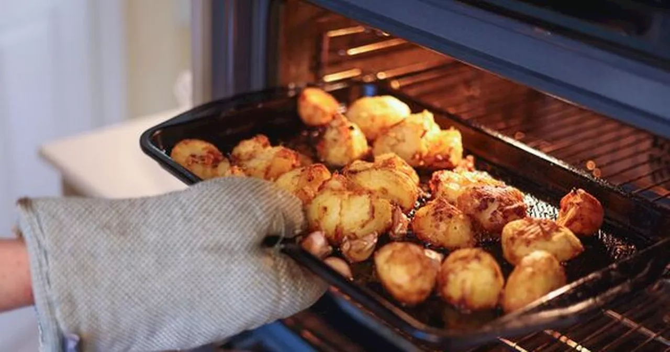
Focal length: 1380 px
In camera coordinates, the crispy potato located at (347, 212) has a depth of forty inches.
